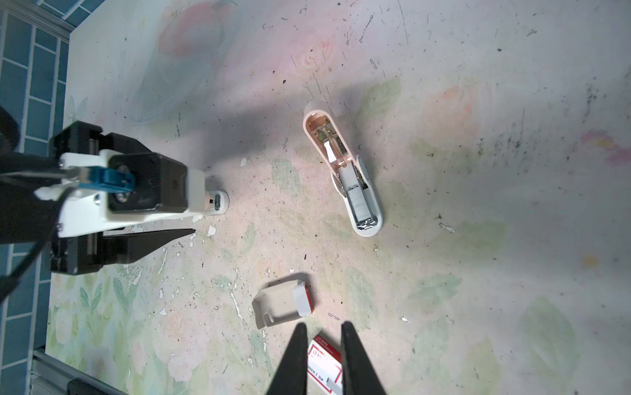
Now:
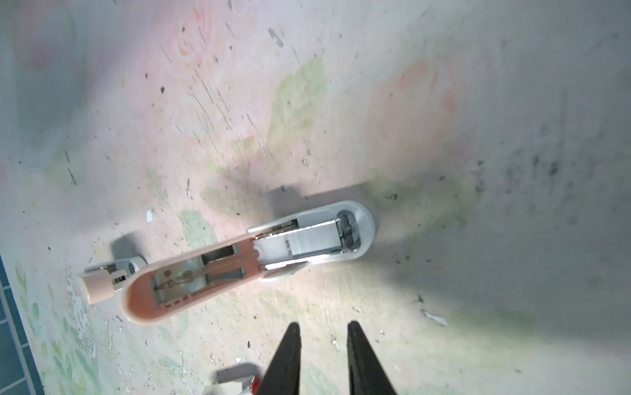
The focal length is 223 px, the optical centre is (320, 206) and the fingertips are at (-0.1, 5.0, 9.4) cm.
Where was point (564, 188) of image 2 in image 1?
[522, 154]
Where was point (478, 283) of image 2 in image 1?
[475, 205]
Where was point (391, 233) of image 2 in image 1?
[426, 176]
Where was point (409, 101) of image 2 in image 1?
[446, 105]
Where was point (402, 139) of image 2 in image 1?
[440, 124]
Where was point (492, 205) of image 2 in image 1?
[486, 161]
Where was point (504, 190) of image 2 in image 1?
[493, 154]
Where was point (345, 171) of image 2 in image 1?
[403, 139]
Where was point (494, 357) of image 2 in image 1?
[480, 251]
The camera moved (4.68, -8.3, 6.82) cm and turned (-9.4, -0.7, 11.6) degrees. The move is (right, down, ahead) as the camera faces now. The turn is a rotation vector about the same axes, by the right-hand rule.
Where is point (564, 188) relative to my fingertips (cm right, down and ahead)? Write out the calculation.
In image 1: (522, 154)
Lens distortion: small
Corrected for the turn = (522, 154) rotated by (9.4, 0.7, -11.6) degrees = (522, 69)
Parallax in y = 69 − 188 = -119 px
Pixels from centre = 69 − 206 = -137 px
Depth = (focal length × move down − pixels from centre × move ahead) ÷ parallax = (223 × (-8.3) − (-137) × 6.82) ÷ (-119) = (-1850.9 − (-934.34)) ÷ (-119) = -916.56 ÷ (-119) = 7.7 cm
Right of the camera = (x − centre x) × depth ÷ focal length = (564 − 320) × 7.7 ÷ 223 = 8.4 cm
Down from the camera = (y − centre y) × depth ÷ focal length = (188 − 206) × 7.7 ÷ 223 = -0.6 cm
Offset = (right, down, depth) − fingertips = (8.4, -0.6, 7.7) − (-0.1, 5.0, 9.4) = (8.5, -5.6, -1.7) cm
Is that point where the fingertips would close? no
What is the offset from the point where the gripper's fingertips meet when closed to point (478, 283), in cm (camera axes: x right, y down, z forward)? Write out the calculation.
In image 1: (475, 205)
Lens distortion: small
Corrected for the turn = (475, 205) rotated by (9.4, 0.7, -11.6) degrees = (476, 135)
Parallax in y = 135 − 283 = -148 px
Pixels from centre = 135 − 206 = -71 px
Depth = (focal length × move down − pixels from centre × move ahead) ÷ parallax = (223 × (-8.3) − (-71) × 6.82) ÷ (-148) = (-1850.9 − (-484.22)) ÷ (-148) = -1366.68 ÷ (-148) = 9.2 cm
Right of the camera ≈ 6.6 cm
Down from the camera ≈ 3.0 cm
Offset = (right, down, depth) − fingertips = (6.6, 3.0, 9.2) − (-0.1, 5.0, 9.4) = (6.7, -2.0, -0.2) cm
Is that point where the fingertips would close? no
